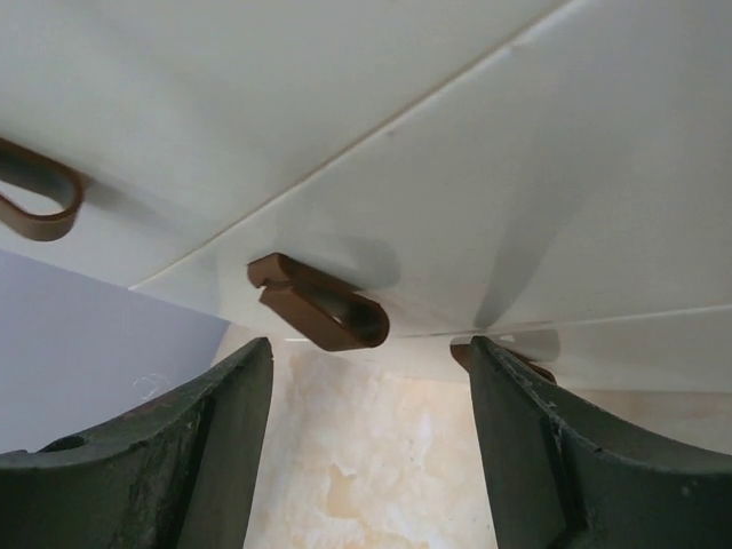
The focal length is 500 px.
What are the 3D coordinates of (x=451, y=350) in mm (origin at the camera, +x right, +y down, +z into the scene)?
(30, 26, 171)

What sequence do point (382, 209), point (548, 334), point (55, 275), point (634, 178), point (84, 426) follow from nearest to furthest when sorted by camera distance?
point (634, 178)
point (382, 209)
point (548, 334)
point (55, 275)
point (84, 426)

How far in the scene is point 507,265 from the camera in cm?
9.6

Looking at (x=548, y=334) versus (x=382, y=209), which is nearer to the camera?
(x=382, y=209)

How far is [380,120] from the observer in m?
0.06

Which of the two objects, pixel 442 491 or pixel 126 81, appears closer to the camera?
pixel 126 81

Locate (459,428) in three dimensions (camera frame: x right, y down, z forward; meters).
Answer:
(0.045, 0.074, 0.236)

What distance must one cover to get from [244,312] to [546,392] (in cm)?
12.3

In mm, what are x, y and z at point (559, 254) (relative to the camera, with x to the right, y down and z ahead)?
(34, -4, 86)

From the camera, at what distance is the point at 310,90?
6.0cm

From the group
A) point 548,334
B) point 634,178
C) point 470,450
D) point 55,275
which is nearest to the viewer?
point 634,178

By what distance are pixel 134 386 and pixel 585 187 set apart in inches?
25.54

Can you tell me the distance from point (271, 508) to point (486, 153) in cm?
35.1

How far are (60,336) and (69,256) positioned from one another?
0.47 m

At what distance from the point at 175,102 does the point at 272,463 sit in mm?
353

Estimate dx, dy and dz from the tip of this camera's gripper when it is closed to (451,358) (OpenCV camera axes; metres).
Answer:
(0.031, 0.011, 0.040)

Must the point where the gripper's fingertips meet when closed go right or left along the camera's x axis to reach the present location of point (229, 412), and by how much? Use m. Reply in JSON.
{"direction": "left", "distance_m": 0.030}

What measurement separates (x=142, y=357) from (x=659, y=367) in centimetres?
59.3

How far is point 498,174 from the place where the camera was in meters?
0.07

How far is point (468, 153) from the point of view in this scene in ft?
0.21

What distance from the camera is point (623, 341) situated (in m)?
0.12

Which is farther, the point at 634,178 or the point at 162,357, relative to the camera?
the point at 162,357

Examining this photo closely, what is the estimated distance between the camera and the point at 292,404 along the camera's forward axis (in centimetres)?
38.3

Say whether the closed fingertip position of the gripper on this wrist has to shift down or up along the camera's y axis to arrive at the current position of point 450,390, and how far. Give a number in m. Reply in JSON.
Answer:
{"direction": "down", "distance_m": 0.038}

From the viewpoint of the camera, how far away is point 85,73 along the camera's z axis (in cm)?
6.7

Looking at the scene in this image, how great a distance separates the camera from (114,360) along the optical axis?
595mm

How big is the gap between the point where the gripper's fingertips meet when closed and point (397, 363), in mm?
92
